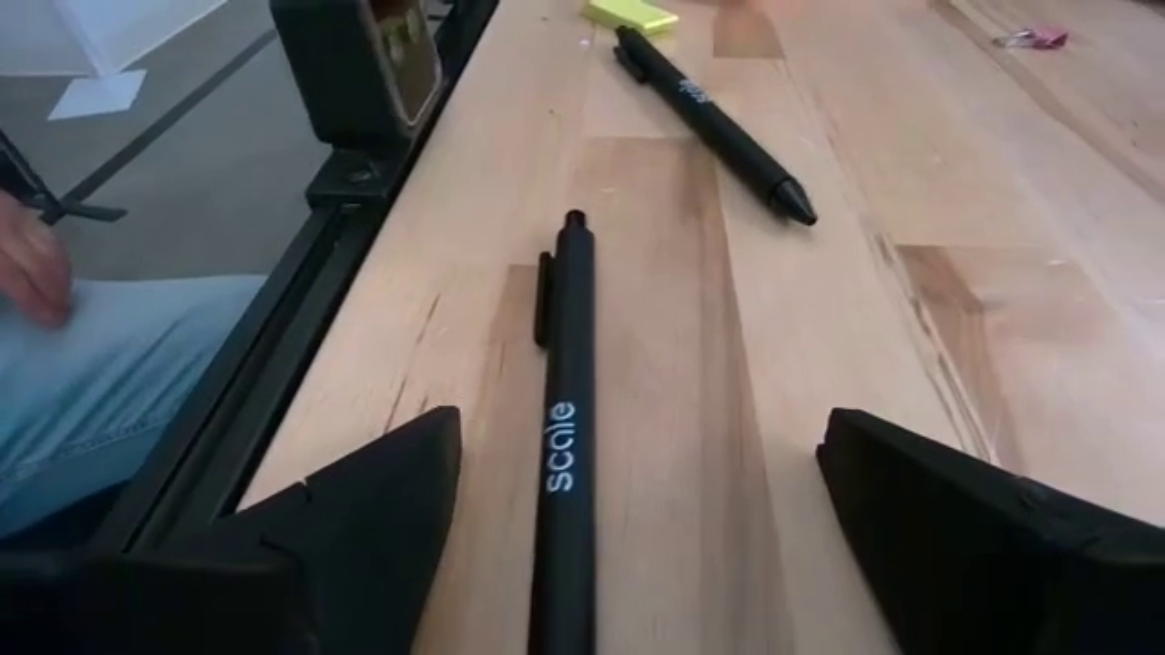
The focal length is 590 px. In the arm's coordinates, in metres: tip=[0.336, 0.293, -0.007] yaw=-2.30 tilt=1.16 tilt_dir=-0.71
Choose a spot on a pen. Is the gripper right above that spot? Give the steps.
Pen: at (565, 315)
Going straight down, the gripper lands at: (650, 446)
Offset right in the picture ≈ -0.017 m
Offset up in the picture ≈ 0.031 m
Picture right, in the arm's axes = (cos(yaw), sin(yaw)) = (cos(-2.30), sin(-2.30)) = (-0.666, -0.746)
Picture up, in the arm's axes = (-sin(yaw), cos(yaw)) = (0.746, -0.666)
Move = offset right × picture right + offset up × picture up = -0.017 × (-0.666, -0.746) + 0.031 × (0.746, -0.666) = (0.034, -0.008) m
Goal = tip + move = (0.336, 0.293) + (0.034, -0.008) = (0.370, 0.285) m
Length of the move = √(0.034² + (-0.008)²) = 0.035 m
Lined up (within 0.02 m)? 0.035 ≥ 0.02, so no
